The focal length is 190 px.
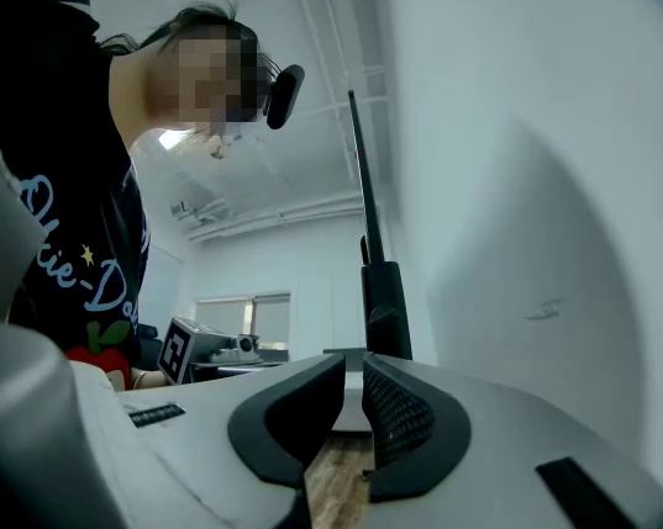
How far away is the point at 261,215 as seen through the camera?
8.739ft

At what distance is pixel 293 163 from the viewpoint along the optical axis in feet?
8.45

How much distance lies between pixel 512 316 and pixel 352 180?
7.802ft

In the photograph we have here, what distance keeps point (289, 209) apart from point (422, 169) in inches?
77.95

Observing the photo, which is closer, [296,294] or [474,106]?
[474,106]

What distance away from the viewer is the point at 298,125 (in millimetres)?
2040

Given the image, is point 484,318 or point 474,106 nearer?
point 474,106

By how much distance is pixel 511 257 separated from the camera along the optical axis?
1.054 ft

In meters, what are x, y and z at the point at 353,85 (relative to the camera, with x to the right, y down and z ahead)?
(0.165, -1.814, 1.432)

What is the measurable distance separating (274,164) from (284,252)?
1.31 metres

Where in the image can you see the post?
(387,303)

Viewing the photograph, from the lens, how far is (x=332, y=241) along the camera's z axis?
253.9 centimetres

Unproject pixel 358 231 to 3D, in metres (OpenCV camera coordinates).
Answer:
(0.363, -0.452, 2.467)

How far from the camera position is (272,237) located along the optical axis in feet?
9.61

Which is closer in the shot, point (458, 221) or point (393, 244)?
point (458, 221)

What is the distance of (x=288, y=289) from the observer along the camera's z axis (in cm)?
248.3

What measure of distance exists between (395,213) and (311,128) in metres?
1.61

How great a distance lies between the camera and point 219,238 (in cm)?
332.6
